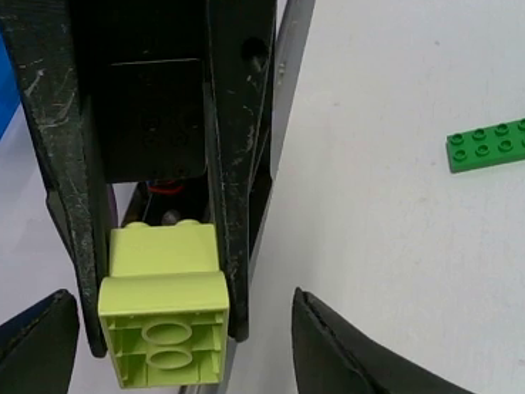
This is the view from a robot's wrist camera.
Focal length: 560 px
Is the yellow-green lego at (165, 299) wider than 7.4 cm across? no
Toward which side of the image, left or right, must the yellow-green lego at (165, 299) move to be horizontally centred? right
